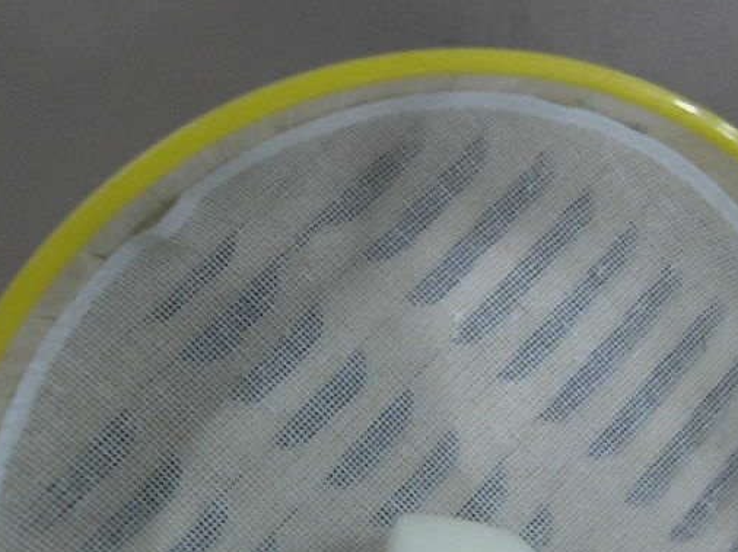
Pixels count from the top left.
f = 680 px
Q: how far is the spot at (x=149, y=222) from the spot at (x=0, y=389) in real life
A: 1.8 in
Q: Camera distance of the spot at (x=177, y=543)?
A: 6.5 in
Q: is the camera less than 20 in away from the spot at (x=293, y=29)
A: Yes
Q: the depth at the spot at (x=253, y=319)?
A: 6.7 in
